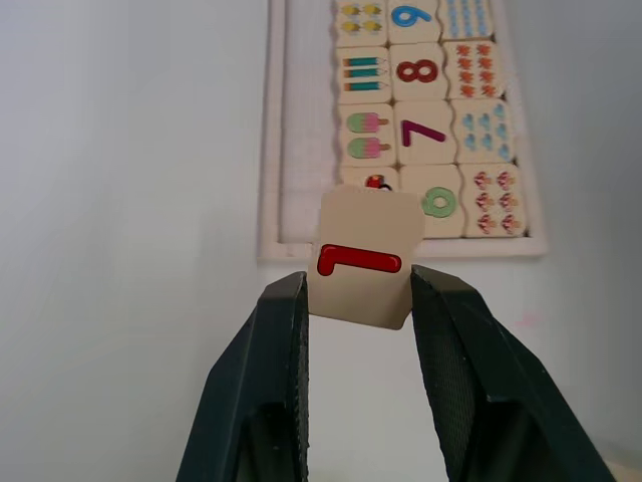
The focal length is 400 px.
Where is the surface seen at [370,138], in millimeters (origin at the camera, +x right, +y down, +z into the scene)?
(25, -51, 196)

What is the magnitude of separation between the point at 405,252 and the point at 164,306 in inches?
5.07

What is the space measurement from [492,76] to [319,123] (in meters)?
0.09

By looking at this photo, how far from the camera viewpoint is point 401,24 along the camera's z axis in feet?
0.70

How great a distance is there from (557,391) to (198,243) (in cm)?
16.2

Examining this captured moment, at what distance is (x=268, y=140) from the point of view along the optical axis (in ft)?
0.66

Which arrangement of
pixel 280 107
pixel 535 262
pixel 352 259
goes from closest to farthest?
pixel 352 259 → pixel 535 262 → pixel 280 107

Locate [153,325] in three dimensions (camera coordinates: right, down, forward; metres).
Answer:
(-0.076, 0.039, 0.179)

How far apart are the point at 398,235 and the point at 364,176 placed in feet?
0.32

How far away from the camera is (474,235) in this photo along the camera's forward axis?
0.18 metres

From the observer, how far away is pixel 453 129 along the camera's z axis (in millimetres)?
195

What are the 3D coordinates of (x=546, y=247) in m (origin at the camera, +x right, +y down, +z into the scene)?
(0.104, 0.003, 0.179)

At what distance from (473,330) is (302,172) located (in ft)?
0.46

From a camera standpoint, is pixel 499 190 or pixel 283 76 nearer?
pixel 499 190

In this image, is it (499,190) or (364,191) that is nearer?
(364,191)

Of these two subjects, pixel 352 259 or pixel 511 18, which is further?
pixel 511 18

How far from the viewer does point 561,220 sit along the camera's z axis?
0.18m

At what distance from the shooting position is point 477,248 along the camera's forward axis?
0.586 feet

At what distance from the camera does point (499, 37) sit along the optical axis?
0.21 metres

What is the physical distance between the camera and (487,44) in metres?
0.21

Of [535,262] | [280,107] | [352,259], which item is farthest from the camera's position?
[280,107]

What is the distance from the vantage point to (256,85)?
0.21m

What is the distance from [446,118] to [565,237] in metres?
0.08
